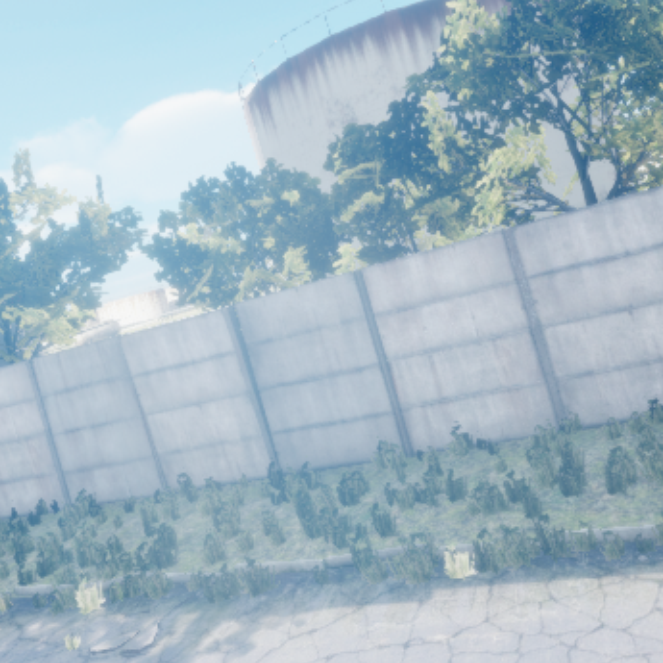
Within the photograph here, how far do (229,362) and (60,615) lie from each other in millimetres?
5132

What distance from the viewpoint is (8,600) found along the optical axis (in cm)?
1064

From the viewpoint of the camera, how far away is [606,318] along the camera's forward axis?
10.5 meters

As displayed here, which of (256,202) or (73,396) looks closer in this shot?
(73,396)

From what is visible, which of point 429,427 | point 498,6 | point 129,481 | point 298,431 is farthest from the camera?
point 498,6

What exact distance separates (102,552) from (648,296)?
10.5 metres

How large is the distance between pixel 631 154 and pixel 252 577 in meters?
10.3

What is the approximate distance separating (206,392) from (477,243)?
6.52 meters

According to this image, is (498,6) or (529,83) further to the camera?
(498,6)

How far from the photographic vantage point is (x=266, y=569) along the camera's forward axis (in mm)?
8782

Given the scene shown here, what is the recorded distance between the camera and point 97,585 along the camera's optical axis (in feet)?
34.3

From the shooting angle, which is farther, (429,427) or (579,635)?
(429,427)

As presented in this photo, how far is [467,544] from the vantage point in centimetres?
814

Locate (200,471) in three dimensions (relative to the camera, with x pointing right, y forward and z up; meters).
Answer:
(-2.85, 14.02, -2.96)

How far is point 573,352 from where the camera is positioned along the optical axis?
1077 cm

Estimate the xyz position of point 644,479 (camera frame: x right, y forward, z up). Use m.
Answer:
(4.29, 8.68, -1.96)

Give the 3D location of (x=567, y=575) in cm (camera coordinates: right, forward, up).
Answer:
(262, 716, -263)

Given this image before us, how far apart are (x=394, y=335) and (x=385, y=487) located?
286 centimetres

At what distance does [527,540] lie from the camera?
7.66 metres

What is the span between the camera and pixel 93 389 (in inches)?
578

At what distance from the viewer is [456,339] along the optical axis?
37.5ft

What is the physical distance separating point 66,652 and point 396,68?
71994mm

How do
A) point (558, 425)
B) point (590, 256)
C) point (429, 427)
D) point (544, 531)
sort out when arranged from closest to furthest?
point (544, 531)
point (590, 256)
point (558, 425)
point (429, 427)
